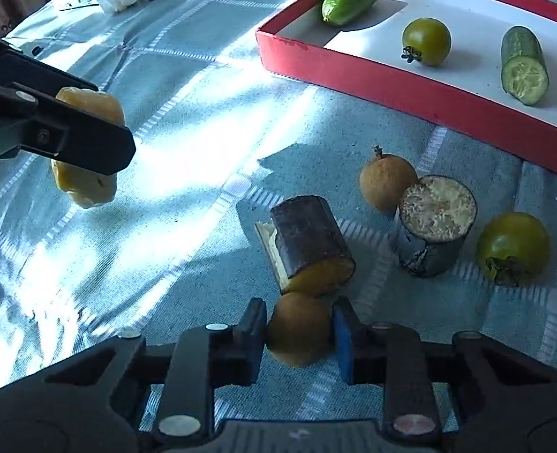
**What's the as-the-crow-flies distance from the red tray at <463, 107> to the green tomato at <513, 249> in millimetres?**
94 millimeters.

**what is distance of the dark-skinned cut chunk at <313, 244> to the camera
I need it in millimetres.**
158 millimeters.

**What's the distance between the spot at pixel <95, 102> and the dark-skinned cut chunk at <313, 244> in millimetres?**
99 millimeters.

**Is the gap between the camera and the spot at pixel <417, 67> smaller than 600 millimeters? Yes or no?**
Yes.

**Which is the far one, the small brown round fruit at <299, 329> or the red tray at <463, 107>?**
The red tray.

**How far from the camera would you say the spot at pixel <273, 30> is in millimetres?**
267 millimeters.

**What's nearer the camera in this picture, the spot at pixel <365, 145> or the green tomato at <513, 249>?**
The green tomato at <513, 249>.

